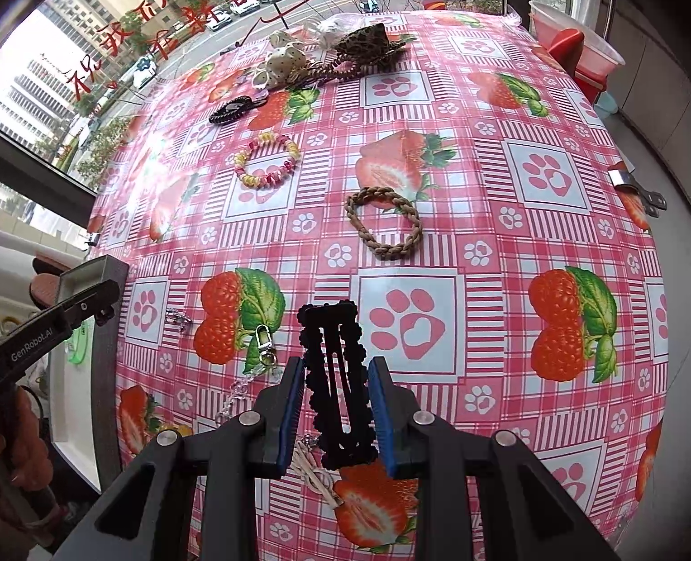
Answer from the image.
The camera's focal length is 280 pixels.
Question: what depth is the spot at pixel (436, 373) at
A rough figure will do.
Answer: 16 cm

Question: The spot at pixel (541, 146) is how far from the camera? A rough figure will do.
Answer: 18 cm

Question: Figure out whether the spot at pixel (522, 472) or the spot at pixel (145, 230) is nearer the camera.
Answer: The spot at pixel (522, 472)

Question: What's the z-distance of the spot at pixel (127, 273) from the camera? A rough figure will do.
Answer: 26 cm

